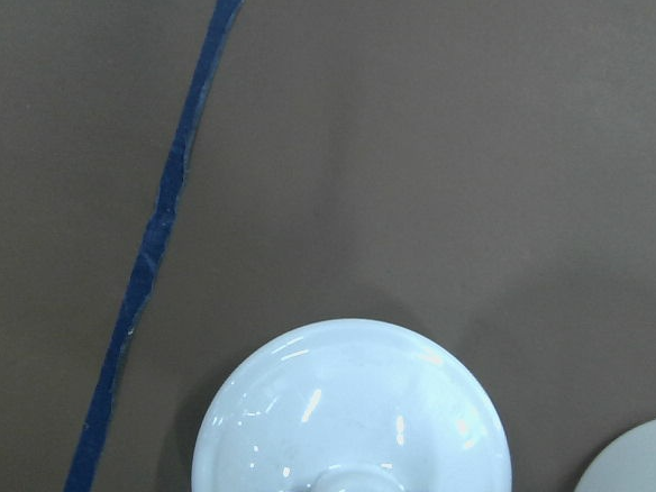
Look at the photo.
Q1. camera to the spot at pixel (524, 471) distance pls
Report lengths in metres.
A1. Close to 0.203 metres.

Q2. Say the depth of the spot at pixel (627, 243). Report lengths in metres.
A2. 0.207 metres.

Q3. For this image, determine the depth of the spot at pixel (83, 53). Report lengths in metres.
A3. The camera is 0.201 metres from the spot at pixel (83, 53).

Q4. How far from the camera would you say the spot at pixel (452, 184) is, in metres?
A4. Approximately 0.205 metres.

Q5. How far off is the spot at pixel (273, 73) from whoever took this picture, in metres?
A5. I'd say 0.203 metres.

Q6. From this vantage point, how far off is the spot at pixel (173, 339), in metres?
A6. It's 0.200 metres away.

